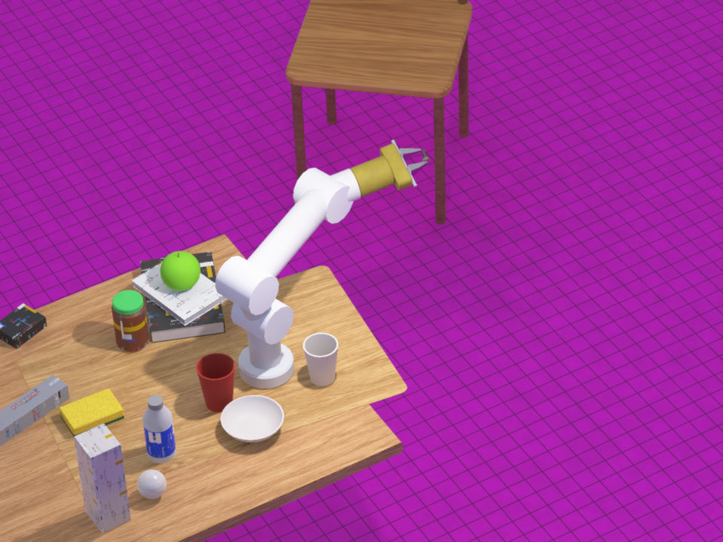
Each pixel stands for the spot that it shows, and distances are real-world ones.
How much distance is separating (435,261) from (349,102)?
0.74 meters

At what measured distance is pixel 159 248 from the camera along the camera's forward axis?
6.90 meters

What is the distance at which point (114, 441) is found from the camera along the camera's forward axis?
481.8 centimetres

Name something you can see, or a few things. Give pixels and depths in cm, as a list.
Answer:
- cup (321, 357): 514.0 cm
- bottle (159, 431): 500.1 cm

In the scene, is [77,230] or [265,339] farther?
[77,230]

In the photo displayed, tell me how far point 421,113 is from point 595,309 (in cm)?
94.8

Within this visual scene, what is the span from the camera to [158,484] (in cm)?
495.6

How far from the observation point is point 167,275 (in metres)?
5.32

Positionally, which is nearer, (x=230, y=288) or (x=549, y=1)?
(x=230, y=288)

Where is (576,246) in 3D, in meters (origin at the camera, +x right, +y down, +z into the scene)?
(0.575, -0.065, 6.853)

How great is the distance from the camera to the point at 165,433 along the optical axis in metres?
5.01

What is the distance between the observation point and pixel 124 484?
4.88m

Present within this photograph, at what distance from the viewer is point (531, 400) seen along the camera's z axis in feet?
21.07

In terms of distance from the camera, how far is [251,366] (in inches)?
204.95

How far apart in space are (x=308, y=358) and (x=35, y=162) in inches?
88.43

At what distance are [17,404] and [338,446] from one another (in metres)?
0.65

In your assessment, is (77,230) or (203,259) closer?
(203,259)

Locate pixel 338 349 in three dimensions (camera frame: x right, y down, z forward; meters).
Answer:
(-0.047, 0.162, 5.286)
